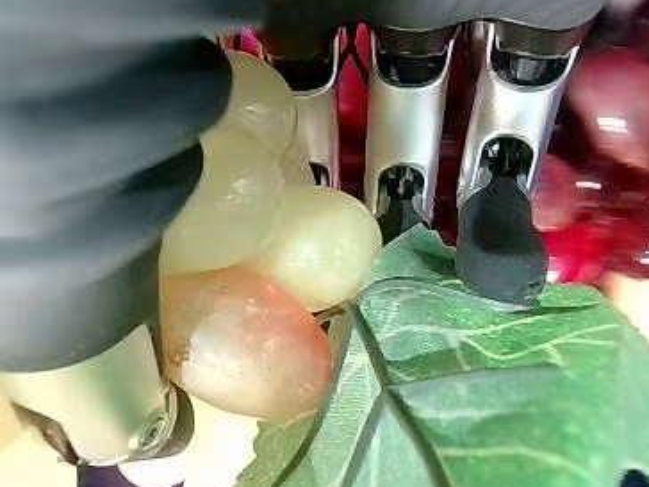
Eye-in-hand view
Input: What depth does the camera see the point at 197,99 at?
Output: Roughly 0.063 m.
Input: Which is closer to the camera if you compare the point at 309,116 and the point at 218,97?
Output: Pretty sure it's the point at 218,97.
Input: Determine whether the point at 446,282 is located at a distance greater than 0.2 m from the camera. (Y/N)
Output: N
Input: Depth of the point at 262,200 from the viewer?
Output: Estimated at 0.092 m.
